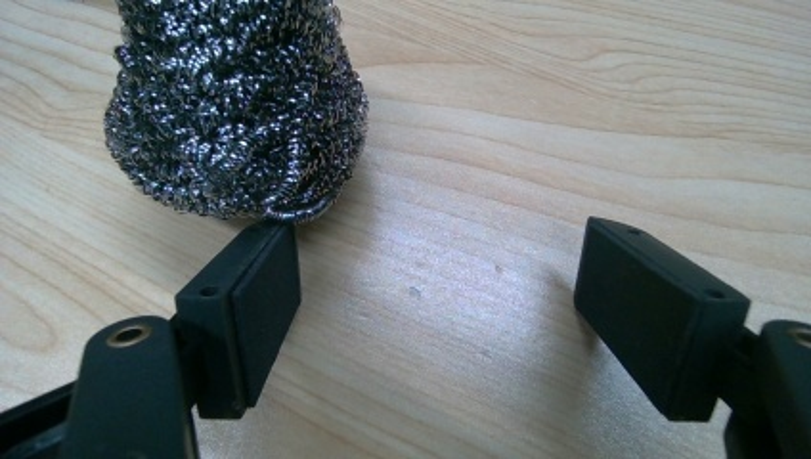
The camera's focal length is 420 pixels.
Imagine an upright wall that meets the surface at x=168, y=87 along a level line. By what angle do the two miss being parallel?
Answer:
38°
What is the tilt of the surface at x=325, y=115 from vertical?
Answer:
30°
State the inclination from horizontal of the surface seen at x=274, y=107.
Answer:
49°
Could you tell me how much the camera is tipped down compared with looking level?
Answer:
63°
